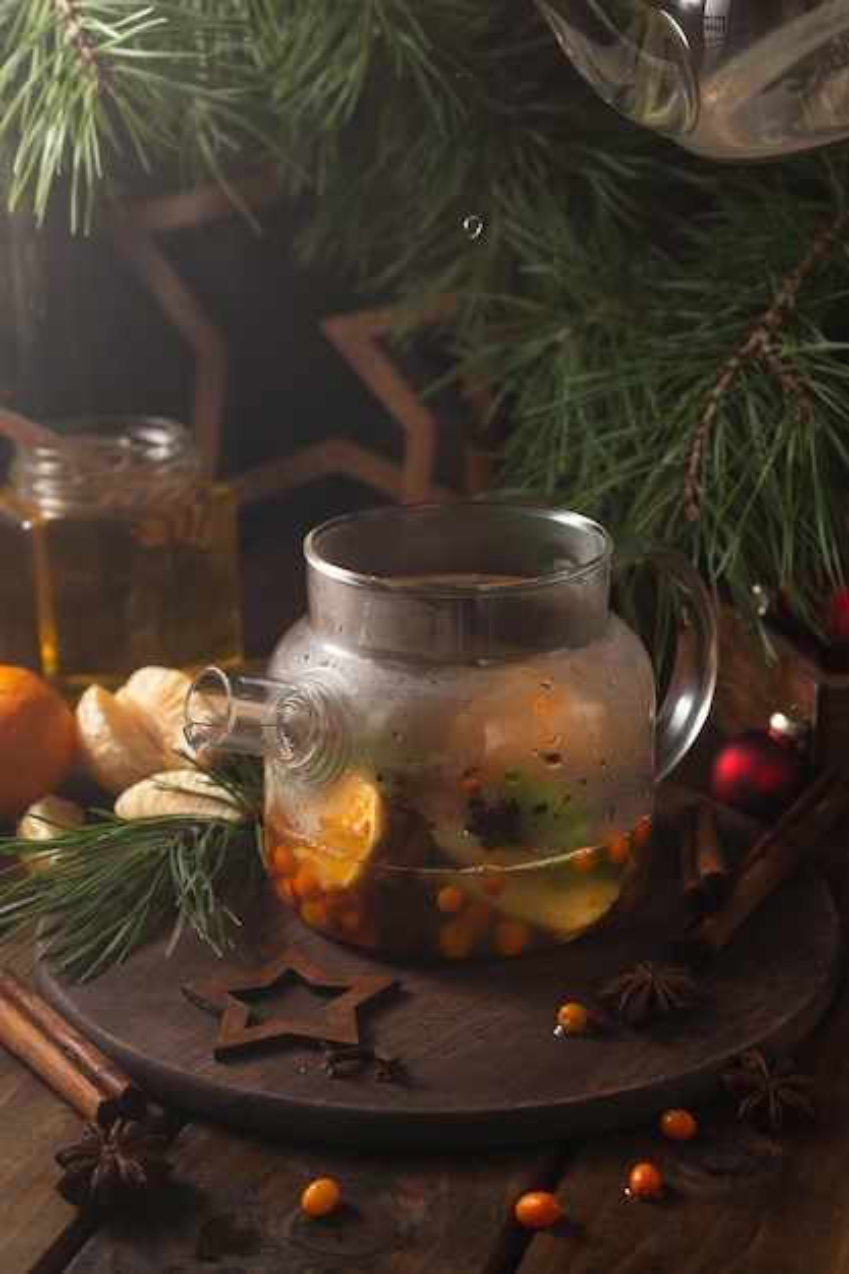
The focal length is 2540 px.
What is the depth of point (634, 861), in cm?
81.2
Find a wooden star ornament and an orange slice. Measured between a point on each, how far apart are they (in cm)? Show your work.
Wooden star ornament: pixel (286, 1028), depth ≈ 75.2 cm
Orange slice: pixel (347, 833), depth ≈ 79.1 cm
Offset across the image ≈ 5.7 cm
Depth offset = 79.1 - 75.2 = 3.9 cm
Total distance = √(offset across the image² + depth offset²) = √(5.7² + 3.9²) = 6.9 cm
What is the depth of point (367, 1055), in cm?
74.4
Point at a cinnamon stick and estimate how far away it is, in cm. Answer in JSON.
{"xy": [703, 859], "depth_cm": 83.0}
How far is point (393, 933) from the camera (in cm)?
79.0
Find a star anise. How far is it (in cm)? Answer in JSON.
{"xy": [110, 1163], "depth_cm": 69.8}
